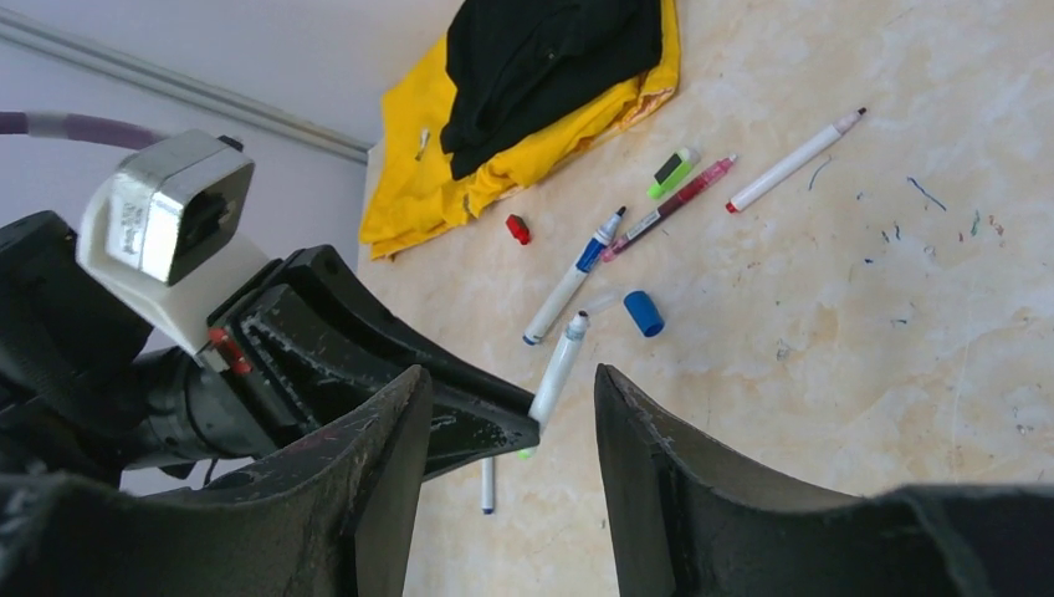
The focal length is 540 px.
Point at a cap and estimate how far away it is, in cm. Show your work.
Pixel: (638, 304)
Edge pixels: (630, 292), (658, 334)
Size in pixels = √((658 - 630)² + (334 - 292)²) = 50 px
Actual size ≈ 3.4 cm
Depth = focal length × actual size / size in pixels = 540 × 3.4 / 50 = 36.7 cm
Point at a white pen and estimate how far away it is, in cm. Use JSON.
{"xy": [828, 136], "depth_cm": 29.0}
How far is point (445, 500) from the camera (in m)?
0.527
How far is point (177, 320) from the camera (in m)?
0.184
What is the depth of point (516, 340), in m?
0.485
